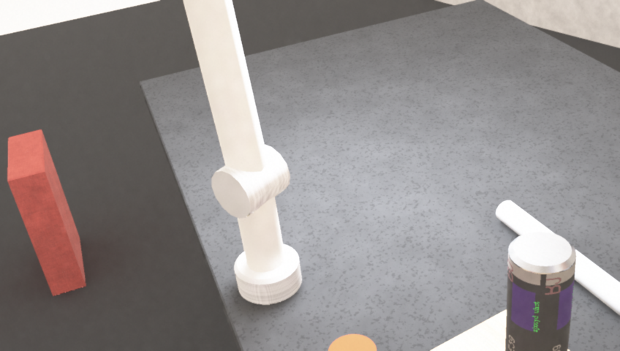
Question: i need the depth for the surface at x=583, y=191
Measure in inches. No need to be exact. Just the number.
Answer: 35

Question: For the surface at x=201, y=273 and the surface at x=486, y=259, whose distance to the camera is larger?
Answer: surface at x=201, y=273

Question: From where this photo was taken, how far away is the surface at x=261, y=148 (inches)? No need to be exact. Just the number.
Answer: 28

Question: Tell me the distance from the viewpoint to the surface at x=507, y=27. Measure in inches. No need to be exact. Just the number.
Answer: 53

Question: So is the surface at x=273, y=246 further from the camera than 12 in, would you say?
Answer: yep

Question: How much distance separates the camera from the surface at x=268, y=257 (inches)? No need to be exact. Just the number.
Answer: 30

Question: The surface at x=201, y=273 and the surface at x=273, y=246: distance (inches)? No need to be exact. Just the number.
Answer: 64

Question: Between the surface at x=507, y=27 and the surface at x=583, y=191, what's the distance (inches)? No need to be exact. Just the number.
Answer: 21

